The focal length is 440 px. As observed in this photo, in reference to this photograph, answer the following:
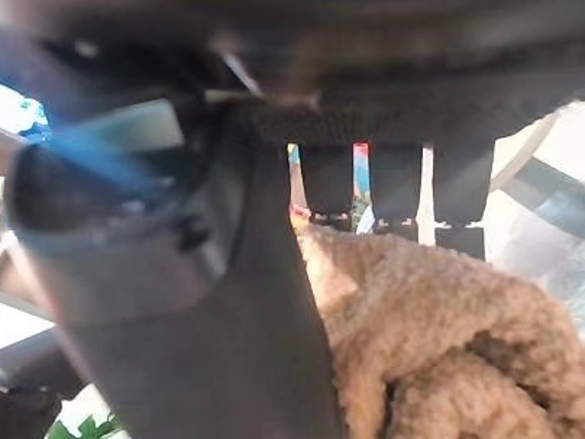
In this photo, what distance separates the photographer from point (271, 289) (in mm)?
64

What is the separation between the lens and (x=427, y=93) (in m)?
0.059

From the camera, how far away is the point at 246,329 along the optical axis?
0.203ft

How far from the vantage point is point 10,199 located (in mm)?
60

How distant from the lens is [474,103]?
0.059 meters

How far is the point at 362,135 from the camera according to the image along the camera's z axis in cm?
6.8

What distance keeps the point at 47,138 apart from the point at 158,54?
0.019 metres

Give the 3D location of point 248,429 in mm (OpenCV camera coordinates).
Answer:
(-7, 33, 67)

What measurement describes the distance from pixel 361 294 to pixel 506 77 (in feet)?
0.154

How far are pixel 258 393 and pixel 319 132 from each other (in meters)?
0.040

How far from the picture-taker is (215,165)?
58 millimetres

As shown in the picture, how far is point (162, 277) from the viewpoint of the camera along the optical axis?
0.185ft

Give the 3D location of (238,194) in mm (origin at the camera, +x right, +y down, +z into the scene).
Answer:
(-7, -3, 60)

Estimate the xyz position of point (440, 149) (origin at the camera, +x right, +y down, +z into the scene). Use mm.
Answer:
(31, -15, 90)

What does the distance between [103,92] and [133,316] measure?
0.028 meters

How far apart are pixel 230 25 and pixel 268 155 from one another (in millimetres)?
18

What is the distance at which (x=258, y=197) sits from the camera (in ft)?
0.207
